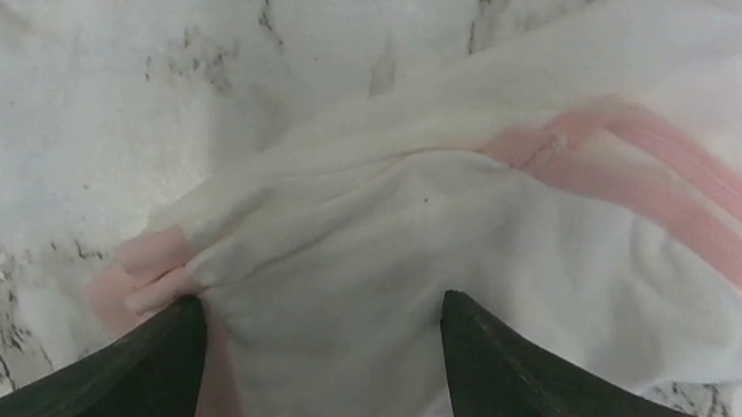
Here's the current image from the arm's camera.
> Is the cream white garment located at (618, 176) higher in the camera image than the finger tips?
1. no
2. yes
2. yes
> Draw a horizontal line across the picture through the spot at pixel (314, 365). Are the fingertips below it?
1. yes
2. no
2. no
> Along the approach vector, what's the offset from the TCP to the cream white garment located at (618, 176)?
17 millimetres
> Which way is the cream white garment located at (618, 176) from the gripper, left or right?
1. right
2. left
1. right
